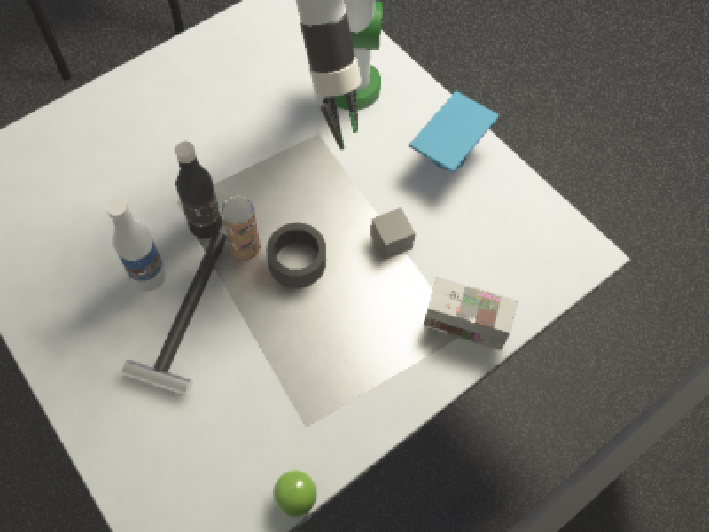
Question: For the spot at (7, 531) and the bottle at (135, 247), which is farther from the camera?
Answer: The spot at (7, 531).

Question: What depth does the camera see the box at (470, 312) at? Use feet.
Answer: 4 ft.

Question: distance from camera to the cube at (392, 233)? Use feet.
Answer: 4 ft.

Question: How far does the camera sit from the spot at (296, 94)? Use feet.
Answer: 5 ft.

Question: Where along the depth axis is the spot at (132, 254), counting from the camera? Use feet.
Answer: 4 ft.

Question: Tell me the distance from the viewpoint to the spot at (520, 188). Use feet.
Answer: 5 ft.

Question: Give me the direct distance from the spot at (493, 201) to the bottle at (135, 247). Use feet.
Answer: 2 ft.

